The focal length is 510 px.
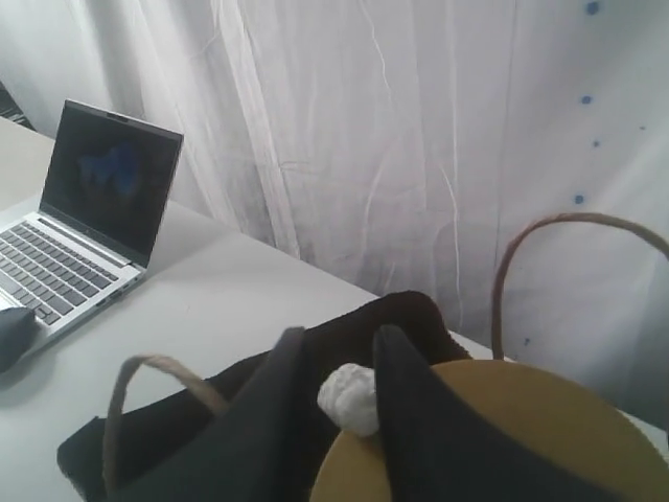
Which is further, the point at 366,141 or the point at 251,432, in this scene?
the point at 366,141

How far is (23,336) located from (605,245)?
0.630 m

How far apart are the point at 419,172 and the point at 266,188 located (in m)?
0.307

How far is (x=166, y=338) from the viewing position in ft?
1.965

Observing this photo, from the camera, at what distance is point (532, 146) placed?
497mm

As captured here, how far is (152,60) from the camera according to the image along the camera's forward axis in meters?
0.851

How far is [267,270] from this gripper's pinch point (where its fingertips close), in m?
0.571

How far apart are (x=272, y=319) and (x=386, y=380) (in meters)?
0.530

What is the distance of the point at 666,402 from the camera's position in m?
0.529

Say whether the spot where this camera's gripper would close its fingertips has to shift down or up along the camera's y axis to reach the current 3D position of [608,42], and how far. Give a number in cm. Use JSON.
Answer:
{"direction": "up", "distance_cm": 17.8}

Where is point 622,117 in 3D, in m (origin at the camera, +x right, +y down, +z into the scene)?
(0.240, -0.091, 0.431)

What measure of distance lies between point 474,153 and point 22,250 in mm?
644

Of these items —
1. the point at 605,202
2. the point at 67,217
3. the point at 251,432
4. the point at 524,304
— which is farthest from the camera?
the point at 67,217

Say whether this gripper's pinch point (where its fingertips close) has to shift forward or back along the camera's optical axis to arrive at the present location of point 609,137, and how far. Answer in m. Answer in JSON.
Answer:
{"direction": "forward", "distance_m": 0.325}

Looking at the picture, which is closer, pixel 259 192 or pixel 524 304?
pixel 524 304

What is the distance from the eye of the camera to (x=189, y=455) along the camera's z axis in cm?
6.8

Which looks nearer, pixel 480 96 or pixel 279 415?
pixel 279 415

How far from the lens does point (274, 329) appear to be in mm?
597

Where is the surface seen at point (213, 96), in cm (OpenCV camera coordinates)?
(-18.2, -20.0, 79.1)

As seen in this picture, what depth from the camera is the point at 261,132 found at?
76.0cm

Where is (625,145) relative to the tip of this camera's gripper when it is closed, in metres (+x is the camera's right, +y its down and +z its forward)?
(0.248, -0.101, 0.320)

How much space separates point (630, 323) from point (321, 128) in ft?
1.362

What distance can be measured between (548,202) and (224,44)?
0.473 metres

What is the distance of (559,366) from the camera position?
603mm

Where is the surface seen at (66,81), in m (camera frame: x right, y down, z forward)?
(-0.571, -0.314, 1.115)

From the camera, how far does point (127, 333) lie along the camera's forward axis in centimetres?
61.0

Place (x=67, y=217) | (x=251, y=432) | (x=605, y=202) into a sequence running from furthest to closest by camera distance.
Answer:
(x=67, y=217)
(x=605, y=202)
(x=251, y=432)
